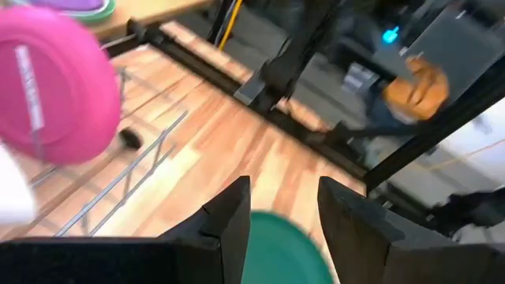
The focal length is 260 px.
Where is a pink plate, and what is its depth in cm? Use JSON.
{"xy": [58, 86], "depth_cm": 27.9}
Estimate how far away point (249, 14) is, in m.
3.034
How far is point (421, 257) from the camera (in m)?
0.047
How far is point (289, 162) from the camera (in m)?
0.641
